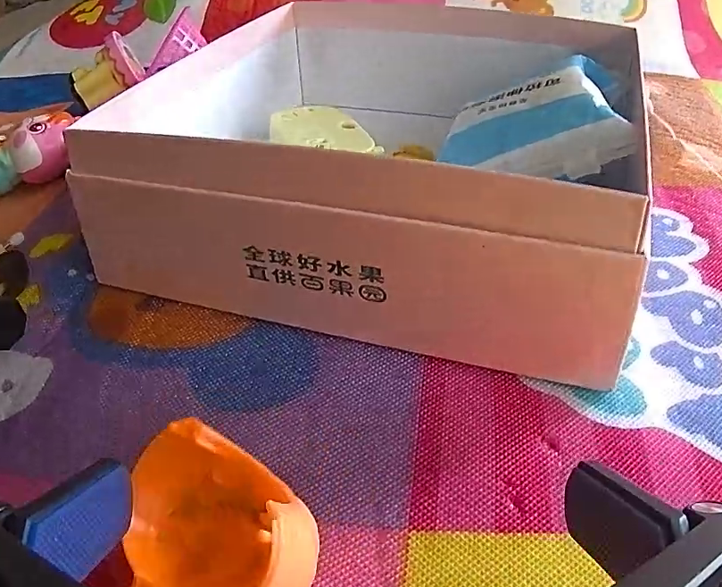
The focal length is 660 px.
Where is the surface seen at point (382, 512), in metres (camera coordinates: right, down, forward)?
(0.006, 0.059, 0.172)

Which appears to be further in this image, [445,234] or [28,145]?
[28,145]

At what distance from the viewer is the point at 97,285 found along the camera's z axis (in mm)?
264

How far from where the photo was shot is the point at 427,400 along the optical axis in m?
0.21

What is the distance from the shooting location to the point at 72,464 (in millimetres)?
188

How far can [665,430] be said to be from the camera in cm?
18.8

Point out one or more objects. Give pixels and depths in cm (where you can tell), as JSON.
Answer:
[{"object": "orange half-shell", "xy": [214, 542]}, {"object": "open pink box", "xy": [339, 274], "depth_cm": 21.1}, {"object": "blue pack", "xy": [544, 122], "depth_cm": 23.3}, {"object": "yellow toy", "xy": [321, 131]}]

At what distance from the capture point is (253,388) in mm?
213

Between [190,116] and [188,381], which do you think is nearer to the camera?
[188,381]

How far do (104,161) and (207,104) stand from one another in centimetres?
9.7

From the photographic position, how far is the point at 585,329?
0.623 feet

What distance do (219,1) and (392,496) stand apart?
1.597ft

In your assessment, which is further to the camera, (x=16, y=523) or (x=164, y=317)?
(x=164, y=317)

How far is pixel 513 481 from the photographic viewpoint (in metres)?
0.18

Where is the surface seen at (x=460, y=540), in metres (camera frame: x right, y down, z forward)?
(0.026, 0.064, 0.164)

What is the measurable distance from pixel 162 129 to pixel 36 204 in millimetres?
109

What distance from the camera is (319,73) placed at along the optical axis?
0.39 metres

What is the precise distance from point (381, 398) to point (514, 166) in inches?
3.82
